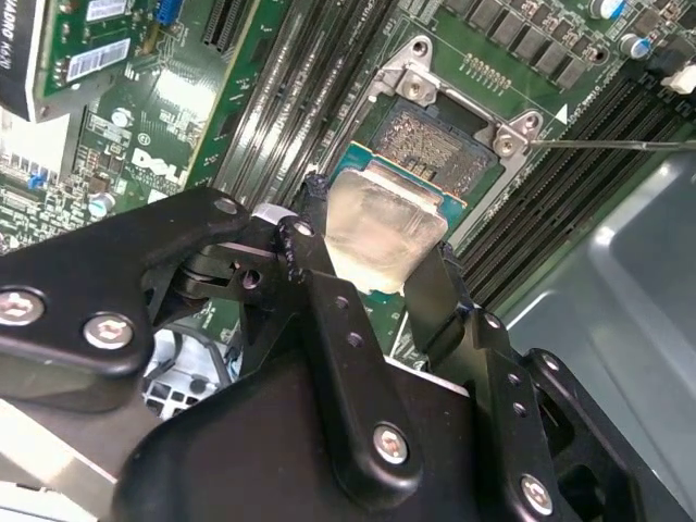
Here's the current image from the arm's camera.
The distance between the lens and the spot at pixel x=578, y=238 is 20.9 cm.
Measured point to point, the spot at pixel x=145, y=336 and the spot at pixel x=107, y=158 are 15.6 cm apart.
The distance from the camera to the spot at pixel x=573, y=250 is 21.2 cm.
The spot at pixel x=444, y=153 appears at a camera distance of 18.3 cm.
